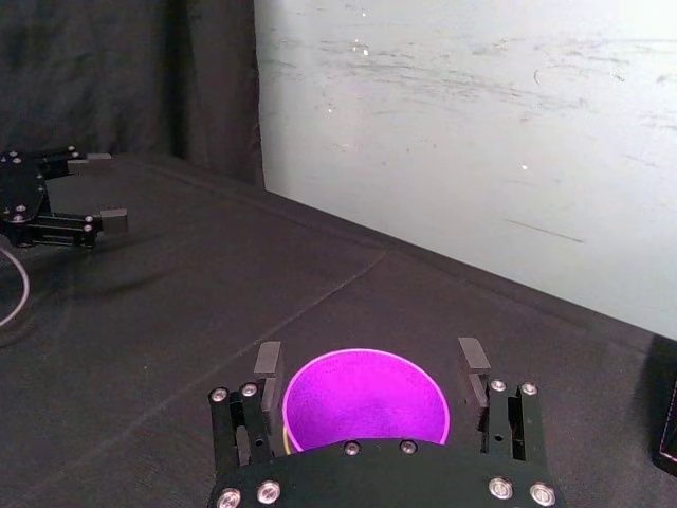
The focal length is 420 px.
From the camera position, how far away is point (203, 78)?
31.76 inches

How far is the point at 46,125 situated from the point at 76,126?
45 millimetres

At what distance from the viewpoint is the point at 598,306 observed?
0.624m

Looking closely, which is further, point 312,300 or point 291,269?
point 291,269

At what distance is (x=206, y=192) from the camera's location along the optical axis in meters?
0.617

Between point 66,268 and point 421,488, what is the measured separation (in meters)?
0.434

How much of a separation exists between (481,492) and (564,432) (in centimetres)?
19.4

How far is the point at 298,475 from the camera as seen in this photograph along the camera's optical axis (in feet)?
0.376

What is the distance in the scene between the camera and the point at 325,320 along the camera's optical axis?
357 mm

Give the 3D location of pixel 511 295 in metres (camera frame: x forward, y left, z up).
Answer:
(0.396, -0.161, -0.034)

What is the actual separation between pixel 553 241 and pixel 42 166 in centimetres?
64.2

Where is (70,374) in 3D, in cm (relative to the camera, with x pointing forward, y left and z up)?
(29.4, 19.4, -8.1)

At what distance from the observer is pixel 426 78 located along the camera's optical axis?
68.1 centimetres

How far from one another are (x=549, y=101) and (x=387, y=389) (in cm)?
54.0

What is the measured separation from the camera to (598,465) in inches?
9.60

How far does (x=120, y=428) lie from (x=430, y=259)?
32.1 centimetres

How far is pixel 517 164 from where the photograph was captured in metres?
0.631

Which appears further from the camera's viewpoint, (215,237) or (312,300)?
(215,237)

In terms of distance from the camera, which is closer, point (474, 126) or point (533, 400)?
point (533, 400)

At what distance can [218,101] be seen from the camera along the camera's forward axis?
0.822 m

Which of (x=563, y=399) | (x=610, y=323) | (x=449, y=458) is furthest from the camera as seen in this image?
(x=610, y=323)

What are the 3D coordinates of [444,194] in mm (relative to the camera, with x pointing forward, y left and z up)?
(735, -180, 117)

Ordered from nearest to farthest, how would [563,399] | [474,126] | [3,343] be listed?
[563,399] < [3,343] < [474,126]
